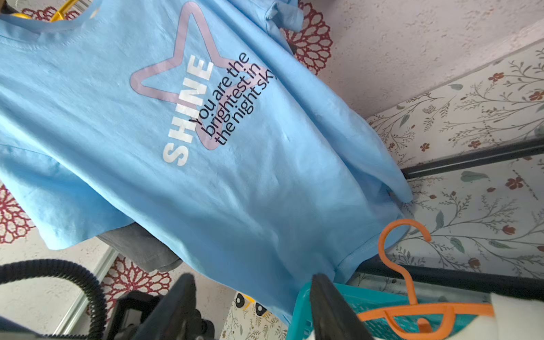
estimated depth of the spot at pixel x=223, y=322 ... 0.718 m
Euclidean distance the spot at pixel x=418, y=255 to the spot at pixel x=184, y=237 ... 0.344 m
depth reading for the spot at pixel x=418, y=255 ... 0.369 m
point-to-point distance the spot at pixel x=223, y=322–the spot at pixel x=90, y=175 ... 0.627 m
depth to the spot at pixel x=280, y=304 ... 0.379 m
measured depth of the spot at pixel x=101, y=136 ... 0.270 m
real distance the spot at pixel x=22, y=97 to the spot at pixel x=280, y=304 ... 0.431 m
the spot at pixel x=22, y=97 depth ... 0.236 m
